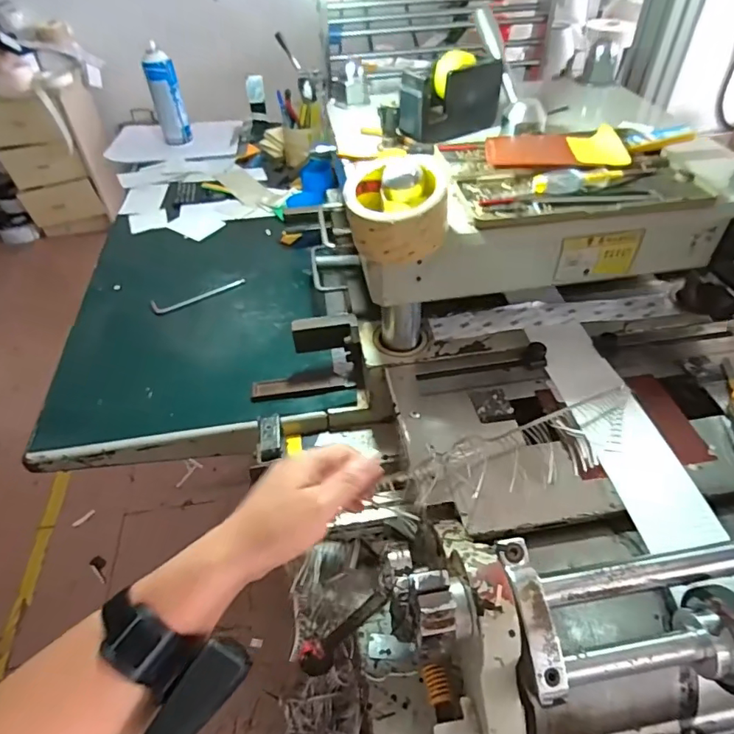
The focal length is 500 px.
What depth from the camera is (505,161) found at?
22.01 inches

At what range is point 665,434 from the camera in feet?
1.598

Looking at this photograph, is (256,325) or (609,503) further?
(256,325)

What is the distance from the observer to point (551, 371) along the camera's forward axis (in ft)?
1.812

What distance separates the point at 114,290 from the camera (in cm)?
78.6

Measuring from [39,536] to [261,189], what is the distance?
4.116 feet

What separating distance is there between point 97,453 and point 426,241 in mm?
453

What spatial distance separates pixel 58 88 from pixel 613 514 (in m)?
2.474

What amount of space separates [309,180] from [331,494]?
2.486 feet

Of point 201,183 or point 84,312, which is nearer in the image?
point 84,312

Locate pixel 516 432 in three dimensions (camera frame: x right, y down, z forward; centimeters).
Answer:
(14.2, 6.3, 48.1)

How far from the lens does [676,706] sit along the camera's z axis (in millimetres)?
376

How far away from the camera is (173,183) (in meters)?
1.024

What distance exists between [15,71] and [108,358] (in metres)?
2.053

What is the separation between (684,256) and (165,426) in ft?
2.023

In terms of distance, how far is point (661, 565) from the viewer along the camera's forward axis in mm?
363

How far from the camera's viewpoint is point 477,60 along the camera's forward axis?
2.049ft

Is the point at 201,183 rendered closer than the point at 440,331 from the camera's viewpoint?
No

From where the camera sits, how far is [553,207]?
0.501 meters

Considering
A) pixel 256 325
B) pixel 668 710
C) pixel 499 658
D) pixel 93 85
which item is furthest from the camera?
pixel 93 85

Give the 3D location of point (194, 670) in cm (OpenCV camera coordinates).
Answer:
(-10.8, 19.1, 31.7)

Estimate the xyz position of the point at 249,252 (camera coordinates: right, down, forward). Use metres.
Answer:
(-0.204, -0.198, 0.873)

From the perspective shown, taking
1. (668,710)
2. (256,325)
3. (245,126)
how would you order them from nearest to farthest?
(668,710) < (256,325) < (245,126)
